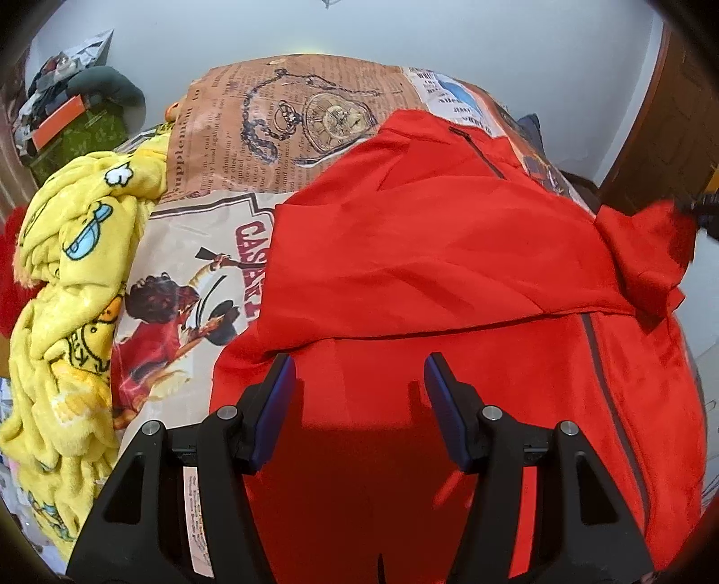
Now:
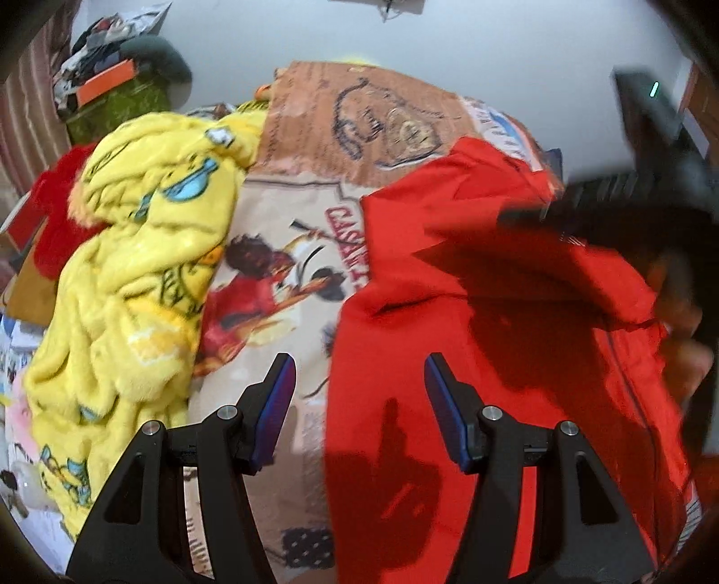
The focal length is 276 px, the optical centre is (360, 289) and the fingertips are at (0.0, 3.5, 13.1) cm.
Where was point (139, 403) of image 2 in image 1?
[75, 456]
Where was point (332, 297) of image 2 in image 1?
[222, 340]
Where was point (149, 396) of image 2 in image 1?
[77, 452]
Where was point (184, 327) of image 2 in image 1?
[95, 385]
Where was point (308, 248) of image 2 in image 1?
[211, 279]
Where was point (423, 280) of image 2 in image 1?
[316, 313]
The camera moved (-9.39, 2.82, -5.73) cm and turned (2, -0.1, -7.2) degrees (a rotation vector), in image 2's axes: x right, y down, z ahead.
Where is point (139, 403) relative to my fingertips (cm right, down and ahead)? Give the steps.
Match in image 1: (75, 456)
Lens distortion: too large to triangulate
Estimated depth ≈ 16.3 cm
Right of the camera ≈ -18.7 cm
Down from the camera ≈ 9.7 cm
From the fingertips = (right, down, depth) - fingertips = (-18.7, 9.7, 16.3) - (0.0, 3.5, 13.1) = (-18.7, 6.2, 3.2) cm
Between the fingers? no
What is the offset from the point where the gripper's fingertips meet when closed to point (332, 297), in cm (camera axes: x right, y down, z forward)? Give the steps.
Match in image 1: (222, 340)
Lens distortion: too large to triangulate
Estimated depth ≈ 27.1 cm
Right of the camera = (x - centre x) × depth / focal length = (332 - 360) × 27.1 / 276 = -2.7 cm
Down from the camera = (y - centre y) × depth / focal length = (297 - 289) × 27.1 / 276 = 0.8 cm
From the fingertips = (right, down, depth) - fingertips = (-2.7, 0.8, 27.1) - (0.0, 3.5, 13.1) = (-2.7, -2.7, 14.0) cm
Between the fingers? no
